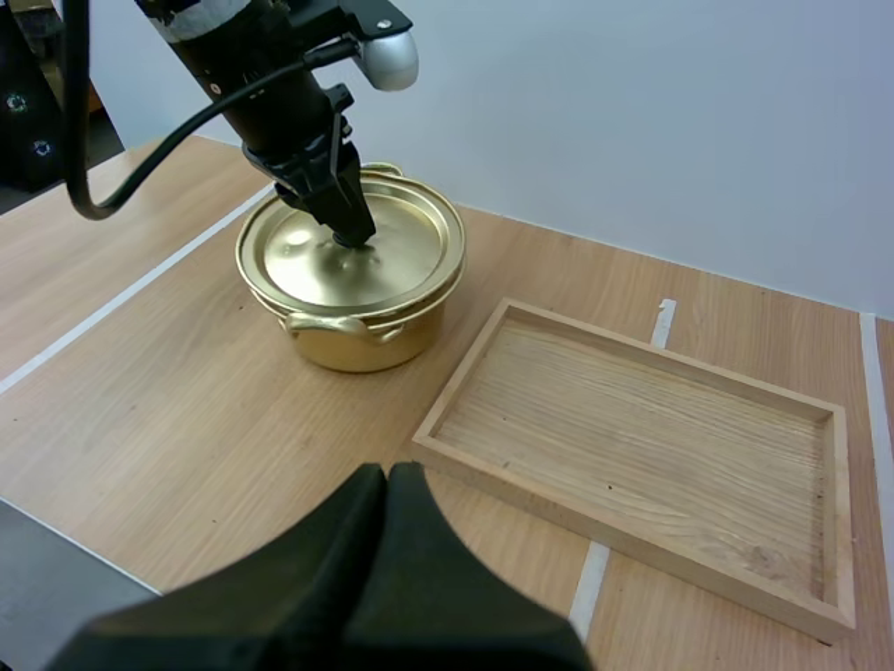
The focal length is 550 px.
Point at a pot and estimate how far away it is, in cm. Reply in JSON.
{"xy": [361, 311], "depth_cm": 37.0}
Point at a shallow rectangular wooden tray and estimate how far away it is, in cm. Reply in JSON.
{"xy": [706, 471], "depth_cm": 36.1}
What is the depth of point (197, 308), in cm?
48.0
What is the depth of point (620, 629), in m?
0.30
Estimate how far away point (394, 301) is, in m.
0.38
